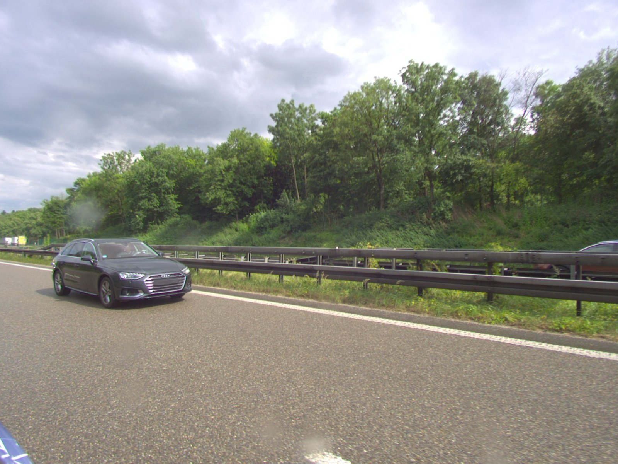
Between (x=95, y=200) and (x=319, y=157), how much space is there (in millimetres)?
56869

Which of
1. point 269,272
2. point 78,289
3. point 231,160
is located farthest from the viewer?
point 231,160

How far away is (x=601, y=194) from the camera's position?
99.5ft

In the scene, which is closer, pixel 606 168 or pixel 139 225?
pixel 606 168

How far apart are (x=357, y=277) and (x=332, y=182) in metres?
32.9

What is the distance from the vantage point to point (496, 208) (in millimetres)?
35053

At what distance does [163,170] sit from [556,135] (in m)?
58.2

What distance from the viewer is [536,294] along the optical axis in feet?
21.0

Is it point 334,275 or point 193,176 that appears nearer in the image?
point 334,275

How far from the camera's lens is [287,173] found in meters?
62.5

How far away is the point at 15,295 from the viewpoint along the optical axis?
9.88 meters

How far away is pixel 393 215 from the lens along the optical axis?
38918mm

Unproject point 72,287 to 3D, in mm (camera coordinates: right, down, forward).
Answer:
(-5623, 1276, 8936)

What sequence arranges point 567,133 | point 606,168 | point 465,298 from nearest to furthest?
point 465,298
point 606,168
point 567,133

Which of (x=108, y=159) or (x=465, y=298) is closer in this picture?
(x=465, y=298)

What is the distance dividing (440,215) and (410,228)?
9.62 ft

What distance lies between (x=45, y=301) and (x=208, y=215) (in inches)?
2543

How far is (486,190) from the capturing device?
3909 centimetres

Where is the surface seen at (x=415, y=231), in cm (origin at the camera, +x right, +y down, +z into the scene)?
(970, -1, 3586)

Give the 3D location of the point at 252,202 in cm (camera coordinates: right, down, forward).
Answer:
(-957, -478, 6433)

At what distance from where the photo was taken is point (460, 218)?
115 ft

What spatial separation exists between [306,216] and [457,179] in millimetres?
18139

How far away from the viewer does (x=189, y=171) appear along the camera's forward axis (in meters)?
76.4
